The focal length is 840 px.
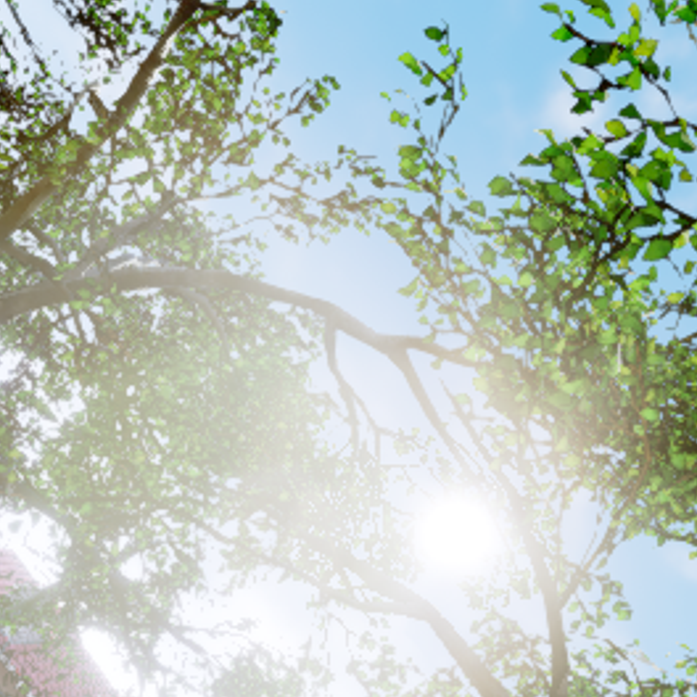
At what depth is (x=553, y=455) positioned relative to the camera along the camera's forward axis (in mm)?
6358

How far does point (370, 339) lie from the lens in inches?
421

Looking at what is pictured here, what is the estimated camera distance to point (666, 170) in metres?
3.90

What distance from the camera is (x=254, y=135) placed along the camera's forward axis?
28.8ft

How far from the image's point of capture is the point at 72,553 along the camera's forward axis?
39.9 ft

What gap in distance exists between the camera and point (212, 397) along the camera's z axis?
8.03 meters

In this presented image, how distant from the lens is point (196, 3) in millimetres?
8579

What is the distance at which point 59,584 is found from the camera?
68.9 feet

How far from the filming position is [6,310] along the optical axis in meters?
12.3
